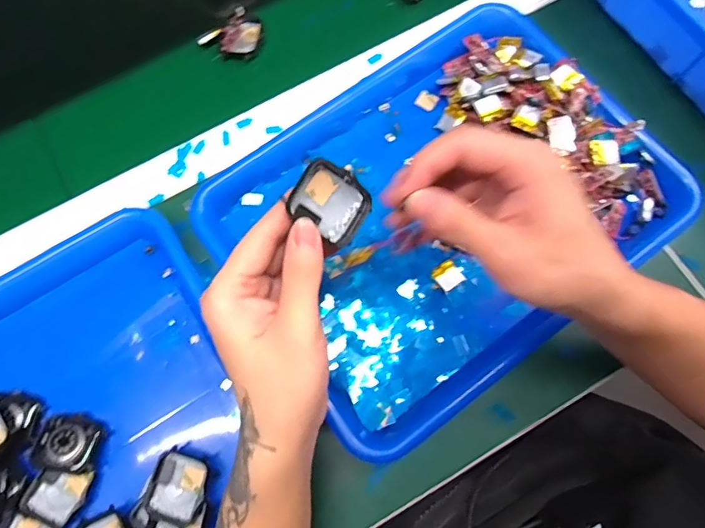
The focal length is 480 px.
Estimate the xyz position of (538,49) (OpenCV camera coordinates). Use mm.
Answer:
(158, -183, 411)

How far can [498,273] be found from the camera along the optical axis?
0.823 feet

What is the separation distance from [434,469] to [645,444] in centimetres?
27.6

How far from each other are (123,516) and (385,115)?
0.365m

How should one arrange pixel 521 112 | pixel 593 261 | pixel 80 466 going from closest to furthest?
pixel 593 261, pixel 80 466, pixel 521 112

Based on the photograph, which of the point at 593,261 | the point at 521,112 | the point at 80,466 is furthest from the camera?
the point at 521,112

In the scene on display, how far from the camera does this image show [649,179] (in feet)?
1.242

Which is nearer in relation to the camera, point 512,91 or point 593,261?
point 593,261

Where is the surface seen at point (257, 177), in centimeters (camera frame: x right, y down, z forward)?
(-7.9, -7.1, 39.0)

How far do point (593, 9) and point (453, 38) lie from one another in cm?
14.8

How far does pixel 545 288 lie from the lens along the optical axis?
0.245 meters

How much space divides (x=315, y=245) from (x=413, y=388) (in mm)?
160

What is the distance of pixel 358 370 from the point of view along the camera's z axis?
0.354 m

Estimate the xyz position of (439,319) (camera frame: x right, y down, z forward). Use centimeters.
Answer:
(6.6, 4.2, 36.7)

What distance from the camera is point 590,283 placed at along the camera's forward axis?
0.789 feet

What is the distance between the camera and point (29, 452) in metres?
0.325

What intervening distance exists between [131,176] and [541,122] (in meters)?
0.345

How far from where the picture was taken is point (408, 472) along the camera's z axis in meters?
0.355

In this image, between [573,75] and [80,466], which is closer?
[80,466]

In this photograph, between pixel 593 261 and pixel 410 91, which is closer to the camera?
pixel 593 261

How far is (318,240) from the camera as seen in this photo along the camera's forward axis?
248 millimetres

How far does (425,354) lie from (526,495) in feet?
0.542

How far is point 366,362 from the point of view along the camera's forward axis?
0.356 metres
